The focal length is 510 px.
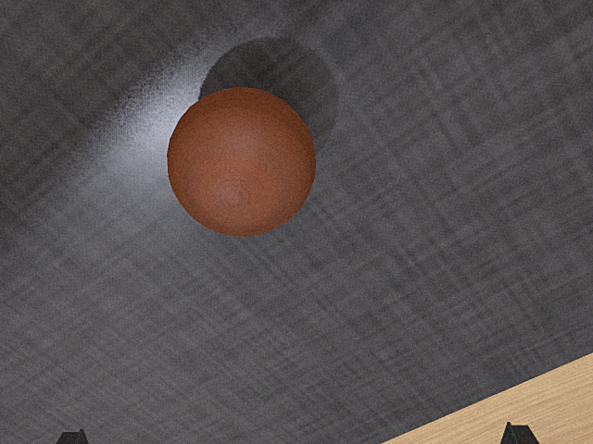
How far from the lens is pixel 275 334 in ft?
0.94

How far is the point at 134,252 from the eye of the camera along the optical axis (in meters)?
0.26

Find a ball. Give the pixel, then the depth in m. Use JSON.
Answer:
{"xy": [241, 161], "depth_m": 0.170}

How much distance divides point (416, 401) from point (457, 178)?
154mm

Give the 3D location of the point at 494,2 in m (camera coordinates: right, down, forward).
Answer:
(0.075, -0.083, 0.194)

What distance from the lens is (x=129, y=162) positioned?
0.752ft

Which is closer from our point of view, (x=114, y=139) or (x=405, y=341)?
(x=114, y=139)

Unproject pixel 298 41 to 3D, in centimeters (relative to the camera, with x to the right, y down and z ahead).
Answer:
(0.1, -7.1, 20.1)

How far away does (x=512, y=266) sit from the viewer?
0.26 meters

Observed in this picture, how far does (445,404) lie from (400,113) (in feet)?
0.64

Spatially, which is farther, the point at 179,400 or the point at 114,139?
the point at 179,400

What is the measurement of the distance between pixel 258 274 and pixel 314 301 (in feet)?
0.11

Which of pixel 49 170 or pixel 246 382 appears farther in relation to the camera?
pixel 246 382

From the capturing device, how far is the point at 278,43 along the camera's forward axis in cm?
20.2

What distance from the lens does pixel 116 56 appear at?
0.20m

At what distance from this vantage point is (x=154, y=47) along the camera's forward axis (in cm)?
20.3

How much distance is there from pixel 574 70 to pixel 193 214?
0.532 feet

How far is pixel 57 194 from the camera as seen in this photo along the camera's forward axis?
238mm
